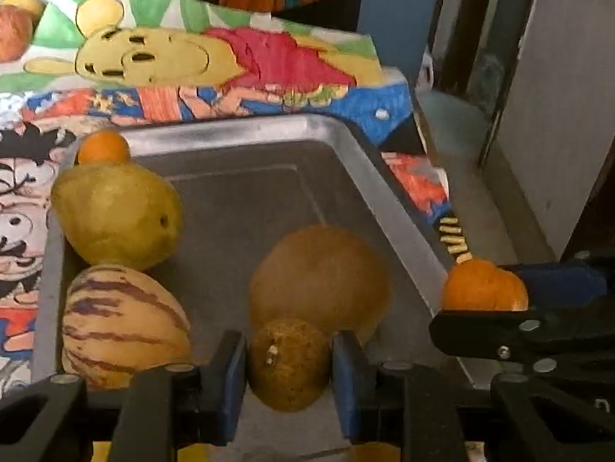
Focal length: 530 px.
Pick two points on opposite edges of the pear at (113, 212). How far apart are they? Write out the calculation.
Real span ≈ 5.4 cm
Edge pixels: (75, 252), (153, 171)
Span in pixels = √((153 − 75)² + (252 − 171)²) = 112 px
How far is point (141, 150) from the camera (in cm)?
34.8
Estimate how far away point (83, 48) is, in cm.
50.7
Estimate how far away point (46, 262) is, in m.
0.24
